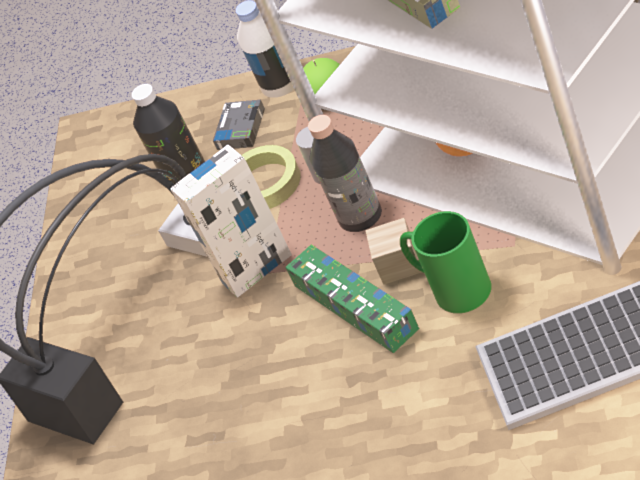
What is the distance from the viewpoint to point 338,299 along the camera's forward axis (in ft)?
7.35

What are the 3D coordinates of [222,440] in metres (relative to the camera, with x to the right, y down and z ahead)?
(-0.120, 0.247, 2.201)

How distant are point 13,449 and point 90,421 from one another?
127 mm

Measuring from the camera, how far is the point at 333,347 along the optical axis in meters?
2.25

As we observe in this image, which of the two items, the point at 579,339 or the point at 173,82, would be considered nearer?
the point at 579,339

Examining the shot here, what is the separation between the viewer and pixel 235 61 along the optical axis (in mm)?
3694

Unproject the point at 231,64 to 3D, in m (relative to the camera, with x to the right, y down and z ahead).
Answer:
(-0.183, -0.363, 3.692)

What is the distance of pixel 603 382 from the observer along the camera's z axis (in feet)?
6.76

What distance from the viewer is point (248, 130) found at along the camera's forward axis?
2.54 m

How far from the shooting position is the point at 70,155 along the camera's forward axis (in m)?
2.66

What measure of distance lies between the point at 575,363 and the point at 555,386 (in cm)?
3.8

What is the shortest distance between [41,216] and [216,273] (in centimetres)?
123.8

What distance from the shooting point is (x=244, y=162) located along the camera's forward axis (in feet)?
7.38

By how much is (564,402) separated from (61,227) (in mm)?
848

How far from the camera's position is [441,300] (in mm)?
2211

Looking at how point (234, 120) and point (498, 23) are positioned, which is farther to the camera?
point (234, 120)

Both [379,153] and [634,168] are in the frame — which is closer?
[634,168]
